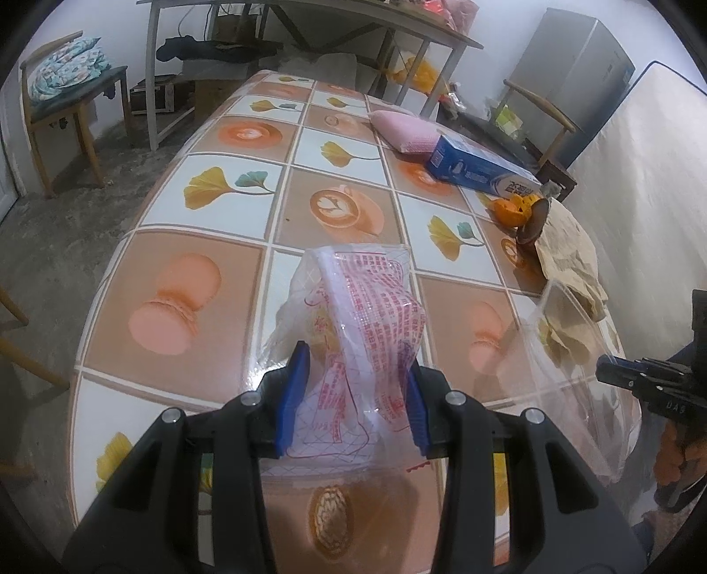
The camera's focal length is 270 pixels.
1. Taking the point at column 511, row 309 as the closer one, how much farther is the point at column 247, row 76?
22.3 inches
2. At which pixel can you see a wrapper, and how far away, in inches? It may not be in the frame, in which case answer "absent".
column 358, row 336, 3.8 inches
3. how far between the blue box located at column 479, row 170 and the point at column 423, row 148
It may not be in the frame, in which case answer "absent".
3.0 inches
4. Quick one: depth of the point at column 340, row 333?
3.8 inches
